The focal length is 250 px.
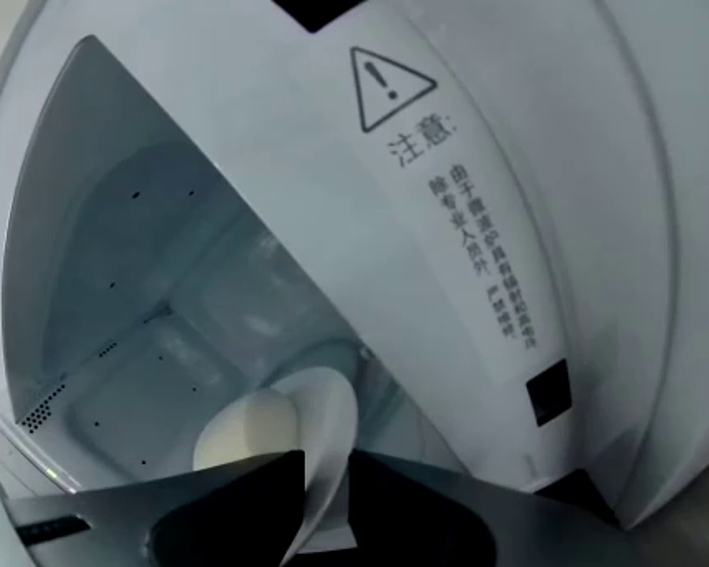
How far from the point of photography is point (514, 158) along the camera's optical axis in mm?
35

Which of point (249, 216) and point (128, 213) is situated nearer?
point (128, 213)

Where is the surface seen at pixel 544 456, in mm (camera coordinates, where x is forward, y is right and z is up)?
(63, 67, -55)

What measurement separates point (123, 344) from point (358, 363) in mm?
276

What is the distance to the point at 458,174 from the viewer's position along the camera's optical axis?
0.124 feet

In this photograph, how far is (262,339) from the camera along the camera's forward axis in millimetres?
342

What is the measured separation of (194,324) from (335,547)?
0.342 metres

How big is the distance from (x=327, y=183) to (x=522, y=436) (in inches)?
3.25

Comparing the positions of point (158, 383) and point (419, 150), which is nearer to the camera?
point (419, 150)

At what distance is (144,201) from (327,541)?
0.245 metres

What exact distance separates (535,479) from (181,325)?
40.8 centimetres

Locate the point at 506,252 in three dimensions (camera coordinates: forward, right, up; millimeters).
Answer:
(41, 26, 6)

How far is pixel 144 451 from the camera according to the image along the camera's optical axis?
0.550 feet

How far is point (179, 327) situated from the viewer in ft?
1.014

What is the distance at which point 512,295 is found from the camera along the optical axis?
0.044 meters

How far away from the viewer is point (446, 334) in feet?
0.155

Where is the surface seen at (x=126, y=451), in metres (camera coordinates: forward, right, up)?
(0.151, -0.223, -0.157)

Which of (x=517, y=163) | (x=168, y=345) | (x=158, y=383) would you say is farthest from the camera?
(x=168, y=345)

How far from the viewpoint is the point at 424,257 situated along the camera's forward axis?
0.043m

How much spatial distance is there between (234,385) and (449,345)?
14.49 inches

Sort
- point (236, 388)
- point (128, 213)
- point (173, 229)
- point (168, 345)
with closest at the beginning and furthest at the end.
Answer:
point (128, 213)
point (173, 229)
point (168, 345)
point (236, 388)

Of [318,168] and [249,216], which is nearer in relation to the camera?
[318,168]

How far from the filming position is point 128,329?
0.228 m
